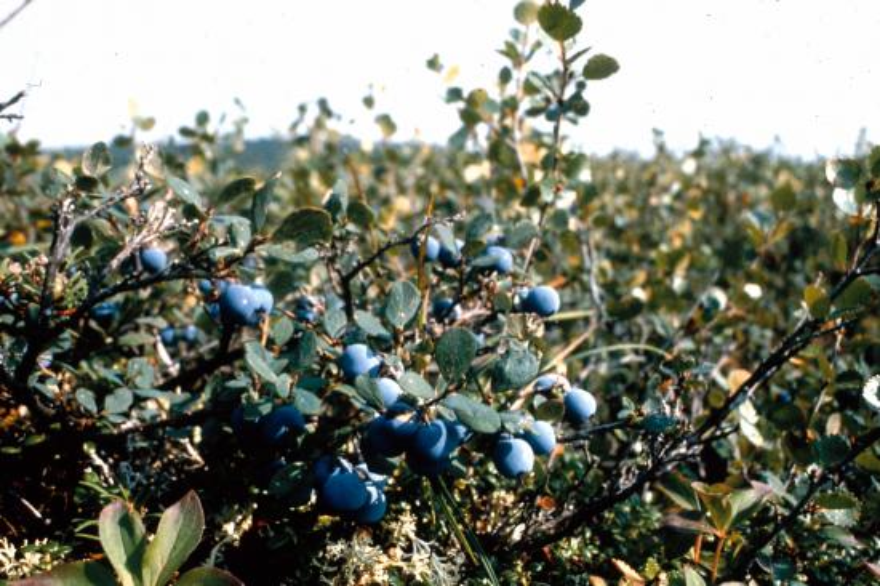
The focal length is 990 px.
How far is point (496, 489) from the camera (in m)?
0.25
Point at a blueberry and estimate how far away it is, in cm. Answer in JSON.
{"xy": [388, 436], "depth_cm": 18.9}
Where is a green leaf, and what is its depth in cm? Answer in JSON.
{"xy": [306, 228], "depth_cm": 21.3}
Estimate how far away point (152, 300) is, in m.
0.28
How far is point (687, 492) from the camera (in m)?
0.20
